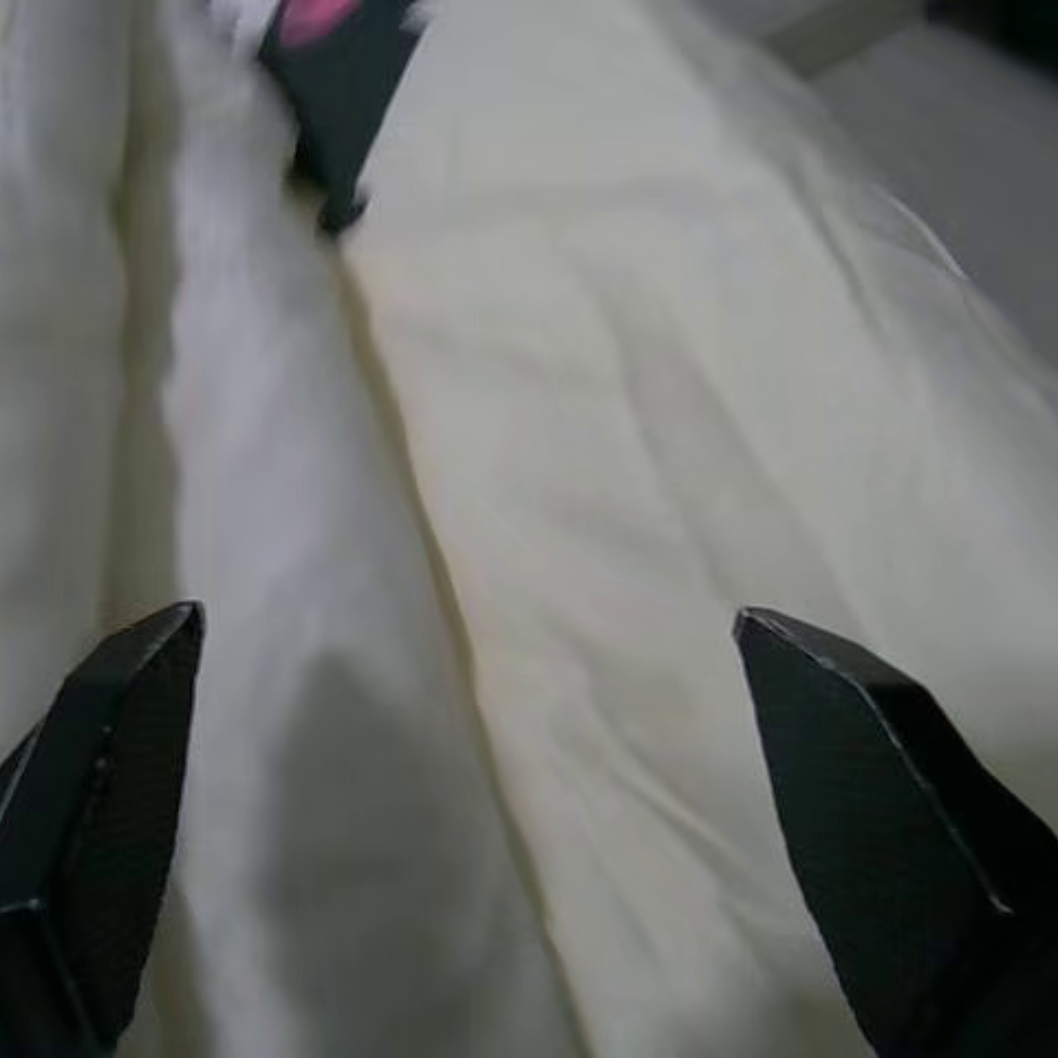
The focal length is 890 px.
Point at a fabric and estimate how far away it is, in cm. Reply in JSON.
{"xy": [695, 380], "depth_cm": 18.1}
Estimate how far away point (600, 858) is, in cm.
14.0
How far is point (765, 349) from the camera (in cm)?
17.9
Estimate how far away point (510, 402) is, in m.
0.195
